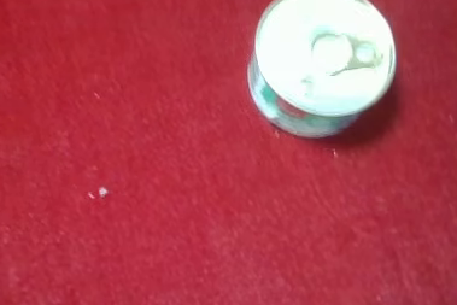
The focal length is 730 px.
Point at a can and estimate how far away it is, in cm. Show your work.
Location: (323, 63)
Edges: (263, 113), (371, 5)
Size in pixels = √((371 - 263)² + (113 - 5)²) = 153 px
Physical size ≈ 7.2 cm
Depth = focal length · physical size / size in pixels = 730 · 7.2 / 153 = 34.4 cm
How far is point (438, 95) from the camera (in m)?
0.379
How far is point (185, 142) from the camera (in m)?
0.364
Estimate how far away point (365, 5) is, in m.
0.350
